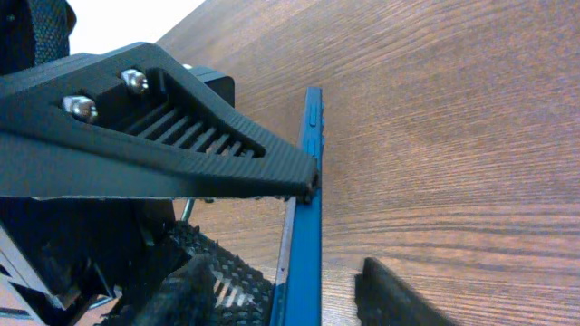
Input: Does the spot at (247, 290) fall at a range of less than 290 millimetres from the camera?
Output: yes
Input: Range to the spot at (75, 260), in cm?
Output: approximately 10.2 centimetres
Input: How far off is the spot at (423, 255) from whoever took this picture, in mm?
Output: approximately 196 millimetres
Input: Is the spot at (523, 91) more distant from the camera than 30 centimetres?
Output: no
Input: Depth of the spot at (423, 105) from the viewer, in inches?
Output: approximately 8.7 inches
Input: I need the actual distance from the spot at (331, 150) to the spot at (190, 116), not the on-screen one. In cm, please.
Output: approximately 18.2 centimetres
